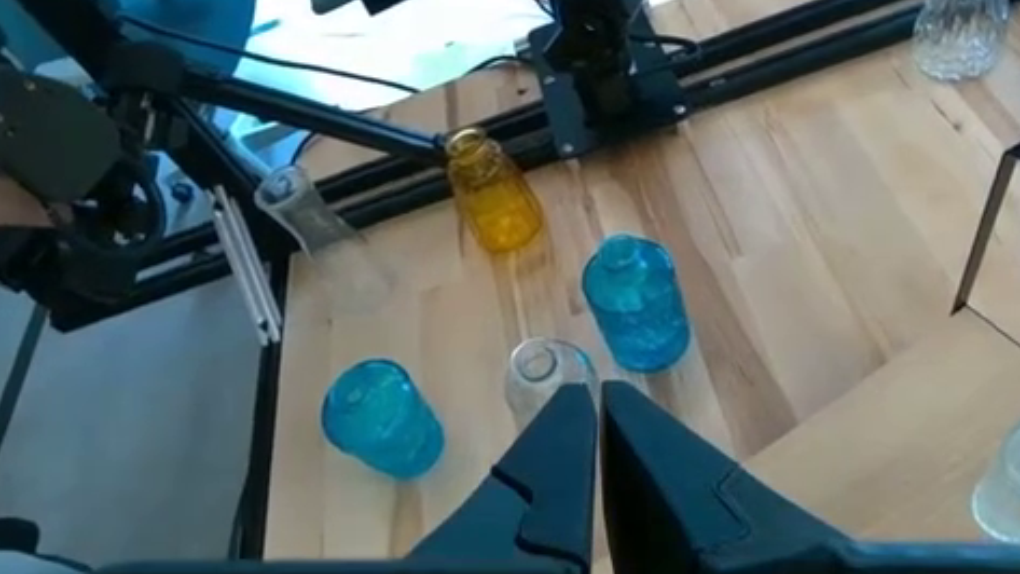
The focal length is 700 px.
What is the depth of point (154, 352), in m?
2.01
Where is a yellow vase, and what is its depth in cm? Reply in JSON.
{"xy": [497, 201], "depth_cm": 59.3}
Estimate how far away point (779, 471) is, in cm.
40.7
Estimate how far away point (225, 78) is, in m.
0.57
